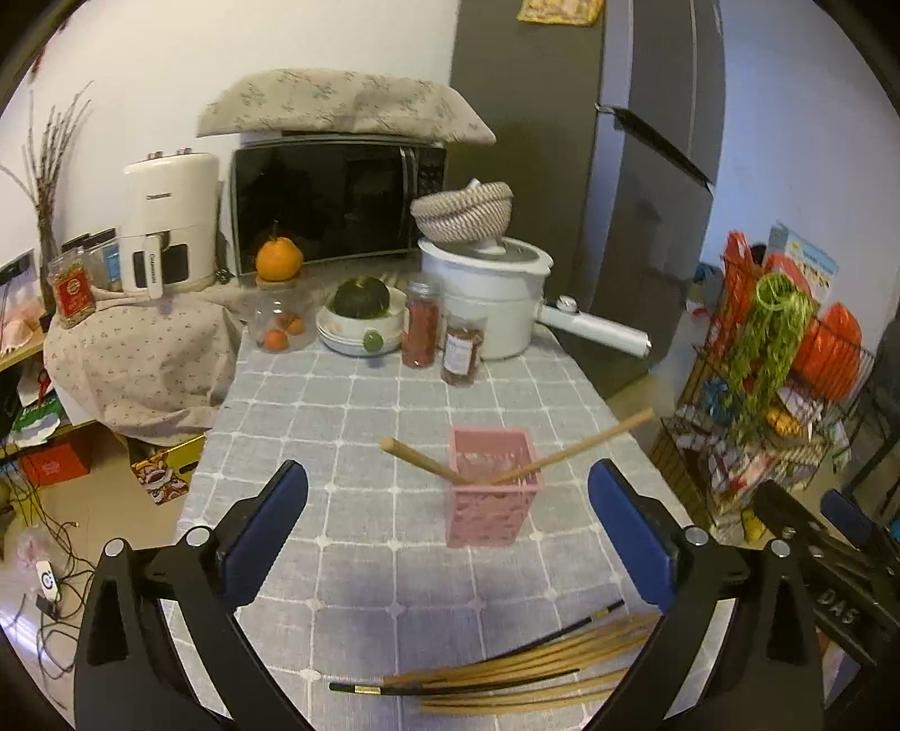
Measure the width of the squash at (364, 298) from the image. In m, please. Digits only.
0.098
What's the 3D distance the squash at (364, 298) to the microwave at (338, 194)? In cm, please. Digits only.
22.6
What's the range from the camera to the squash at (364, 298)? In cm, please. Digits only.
55.9
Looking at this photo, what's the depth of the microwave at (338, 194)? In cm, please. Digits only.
57.7
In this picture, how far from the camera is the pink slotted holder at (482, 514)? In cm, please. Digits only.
27.8
